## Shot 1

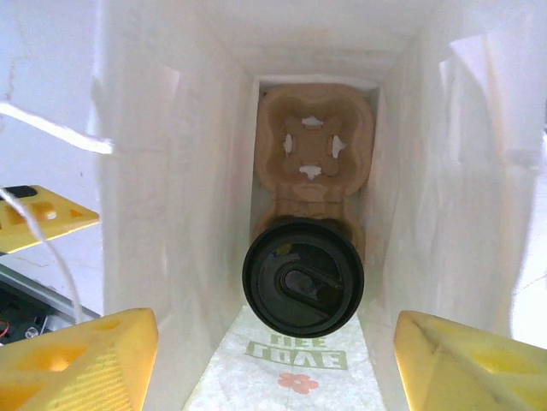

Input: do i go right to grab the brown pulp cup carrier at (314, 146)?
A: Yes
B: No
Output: A
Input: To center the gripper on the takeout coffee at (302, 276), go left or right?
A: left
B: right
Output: B
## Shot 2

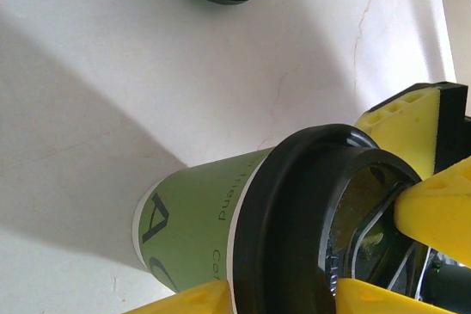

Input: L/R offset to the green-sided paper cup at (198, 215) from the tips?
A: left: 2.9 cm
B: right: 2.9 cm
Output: A
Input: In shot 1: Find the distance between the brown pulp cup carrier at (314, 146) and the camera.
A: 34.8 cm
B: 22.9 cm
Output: A
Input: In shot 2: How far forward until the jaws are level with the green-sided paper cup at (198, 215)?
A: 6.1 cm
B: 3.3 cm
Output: B
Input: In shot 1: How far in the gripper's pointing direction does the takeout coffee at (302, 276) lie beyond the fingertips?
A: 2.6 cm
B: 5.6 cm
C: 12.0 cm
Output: C
